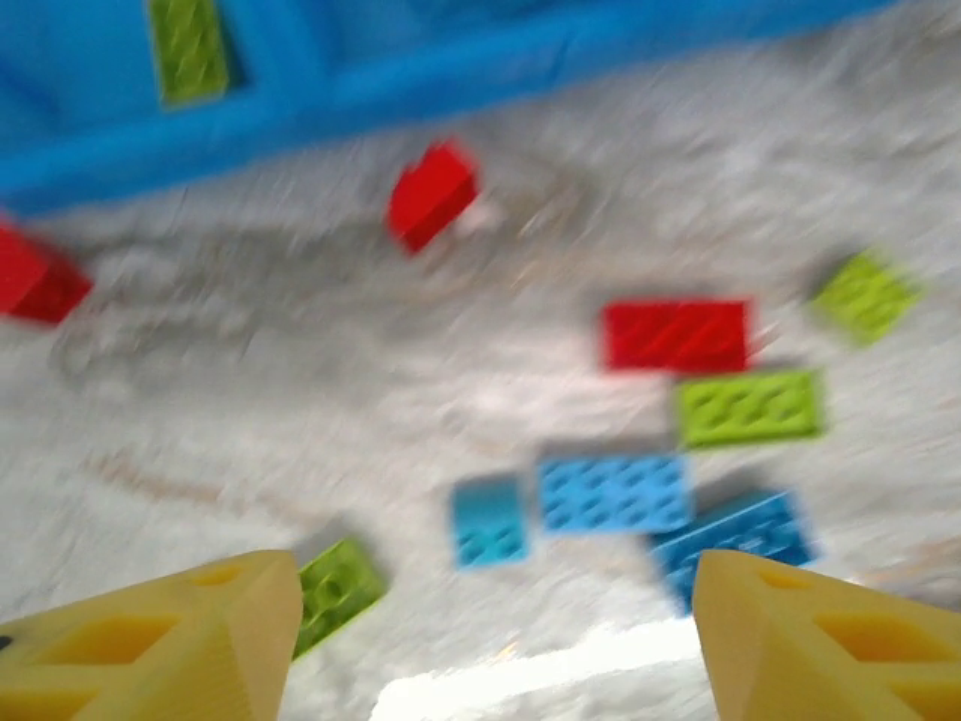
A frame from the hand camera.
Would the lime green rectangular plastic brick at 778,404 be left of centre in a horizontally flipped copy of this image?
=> Yes.
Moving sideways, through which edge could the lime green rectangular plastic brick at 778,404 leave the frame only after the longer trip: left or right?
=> Left.
